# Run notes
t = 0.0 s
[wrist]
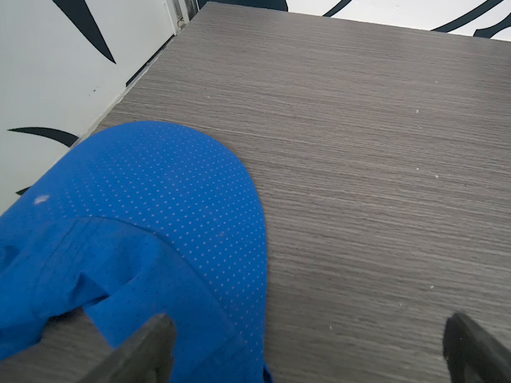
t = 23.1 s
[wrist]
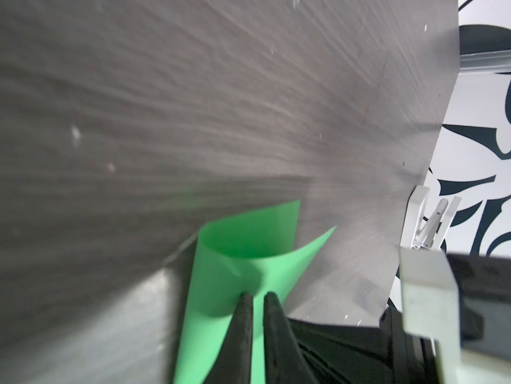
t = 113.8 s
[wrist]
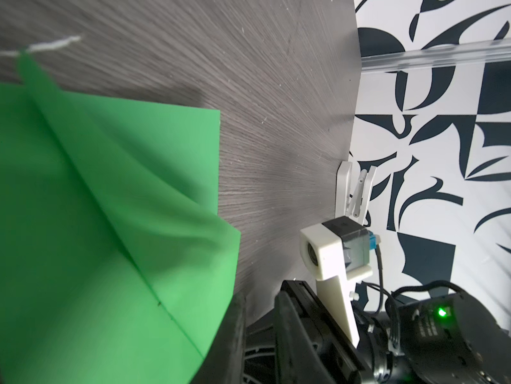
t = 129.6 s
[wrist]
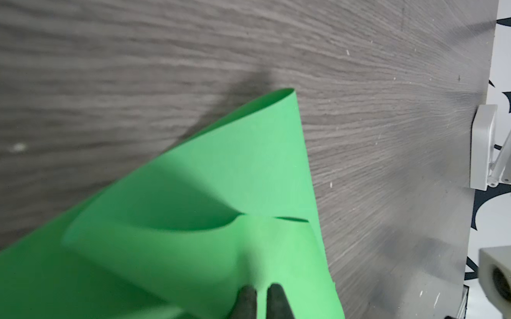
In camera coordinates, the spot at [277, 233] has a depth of 10.3 centimetres.
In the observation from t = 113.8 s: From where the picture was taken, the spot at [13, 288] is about 6.9 centimetres away.
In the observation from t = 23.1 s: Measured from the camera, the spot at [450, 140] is 58.0 centimetres away.
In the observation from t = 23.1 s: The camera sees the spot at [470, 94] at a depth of 55.0 centimetres.
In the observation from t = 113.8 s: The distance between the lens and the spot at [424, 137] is 60.3 centimetres.
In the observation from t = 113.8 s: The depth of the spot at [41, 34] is 6.4 centimetres.
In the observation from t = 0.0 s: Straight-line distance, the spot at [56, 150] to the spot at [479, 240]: 37.8 centimetres.
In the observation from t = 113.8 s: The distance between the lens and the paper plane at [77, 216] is 7.9 centimetres.
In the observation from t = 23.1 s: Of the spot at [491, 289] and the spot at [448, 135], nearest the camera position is the spot at [491, 289].
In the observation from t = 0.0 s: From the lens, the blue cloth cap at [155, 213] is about 16.0 centimetres away.
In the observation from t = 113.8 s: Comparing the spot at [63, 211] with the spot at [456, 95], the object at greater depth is the spot at [456, 95].
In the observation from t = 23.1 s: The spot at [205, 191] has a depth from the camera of 9.9 centimetres.
